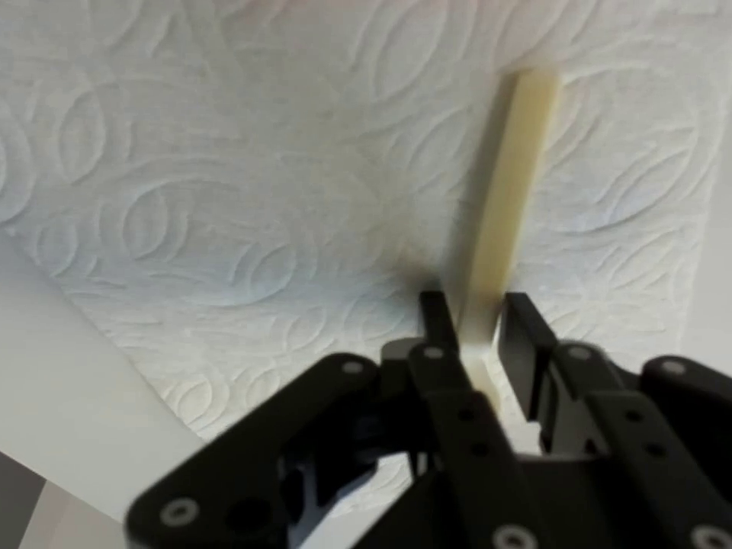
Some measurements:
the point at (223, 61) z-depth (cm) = 11.2
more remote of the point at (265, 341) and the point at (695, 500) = point at (265, 341)
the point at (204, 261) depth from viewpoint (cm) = 15.2
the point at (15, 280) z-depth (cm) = 15.7
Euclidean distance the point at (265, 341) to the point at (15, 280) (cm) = 7.1
